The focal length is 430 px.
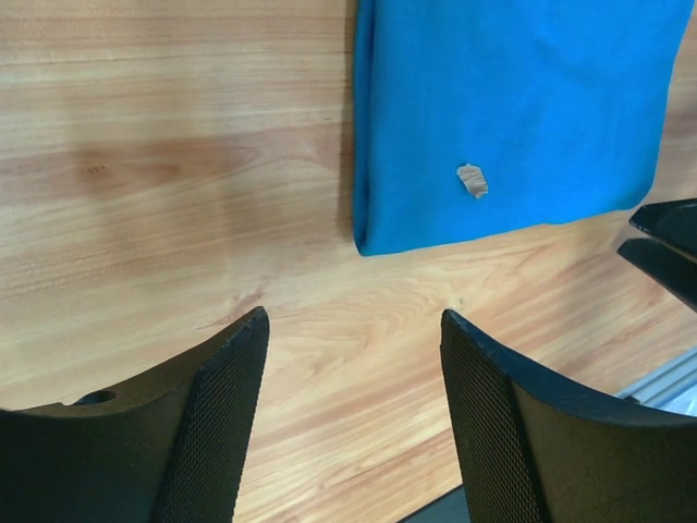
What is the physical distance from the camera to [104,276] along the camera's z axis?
14.4 cm

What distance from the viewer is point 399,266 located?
20.9cm

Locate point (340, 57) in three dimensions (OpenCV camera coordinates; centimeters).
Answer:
(-0.6, -7.7, 15.6)

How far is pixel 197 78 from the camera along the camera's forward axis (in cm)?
13.6

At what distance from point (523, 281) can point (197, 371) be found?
0.730 ft

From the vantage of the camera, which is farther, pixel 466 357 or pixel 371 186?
pixel 371 186

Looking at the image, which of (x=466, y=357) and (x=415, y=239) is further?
(x=415, y=239)

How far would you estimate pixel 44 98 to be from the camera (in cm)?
12.0

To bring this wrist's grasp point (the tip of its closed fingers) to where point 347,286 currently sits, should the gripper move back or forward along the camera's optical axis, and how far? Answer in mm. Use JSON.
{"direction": "forward", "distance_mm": 49}

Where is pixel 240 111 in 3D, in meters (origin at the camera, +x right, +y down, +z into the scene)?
(-0.040, -0.053, 0.146)

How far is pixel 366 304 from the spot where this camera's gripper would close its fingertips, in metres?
0.059

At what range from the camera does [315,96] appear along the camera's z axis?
0.516 feet

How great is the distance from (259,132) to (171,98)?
3.1cm

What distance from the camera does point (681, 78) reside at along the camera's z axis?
0.875 feet

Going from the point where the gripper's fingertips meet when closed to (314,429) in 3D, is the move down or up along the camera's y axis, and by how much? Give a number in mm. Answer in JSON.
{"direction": "down", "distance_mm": 66}

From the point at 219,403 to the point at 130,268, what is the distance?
76 mm

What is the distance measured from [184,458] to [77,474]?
2.7 centimetres

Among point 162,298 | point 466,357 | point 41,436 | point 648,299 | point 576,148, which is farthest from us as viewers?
point 648,299

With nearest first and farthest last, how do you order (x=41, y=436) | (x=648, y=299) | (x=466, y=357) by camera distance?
(x=41, y=436), (x=466, y=357), (x=648, y=299)

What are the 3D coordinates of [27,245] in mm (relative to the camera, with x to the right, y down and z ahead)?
(-102, -6, 130)

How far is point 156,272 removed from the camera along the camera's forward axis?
153 mm

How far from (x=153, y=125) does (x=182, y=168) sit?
0.052 feet

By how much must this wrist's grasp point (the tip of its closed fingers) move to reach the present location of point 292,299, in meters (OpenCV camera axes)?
(-0.027, -0.005, 0.036)

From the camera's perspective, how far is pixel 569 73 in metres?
0.180

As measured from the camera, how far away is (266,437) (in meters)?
0.208

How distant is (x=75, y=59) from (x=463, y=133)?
13.2 centimetres

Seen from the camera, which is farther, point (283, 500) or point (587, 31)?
point (283, 500)
